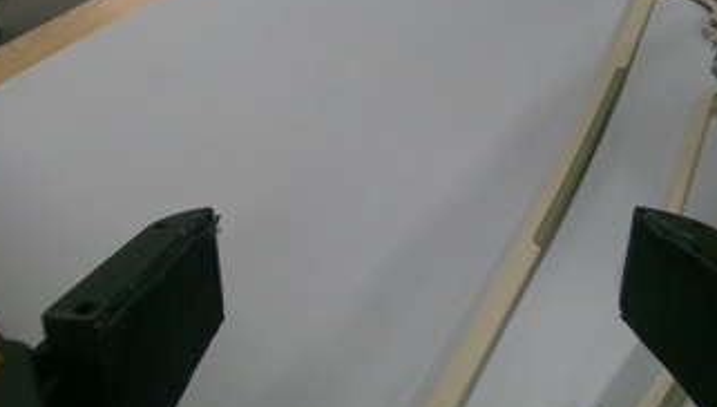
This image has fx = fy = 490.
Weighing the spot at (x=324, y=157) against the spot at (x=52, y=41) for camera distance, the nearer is the spot at (x=324, y=157).
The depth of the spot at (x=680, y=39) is 31.9 centimeters.
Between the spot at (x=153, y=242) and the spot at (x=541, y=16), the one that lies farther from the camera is the spot at (x=541, y=16).
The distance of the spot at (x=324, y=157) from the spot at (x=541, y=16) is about 20.0 centimeters.
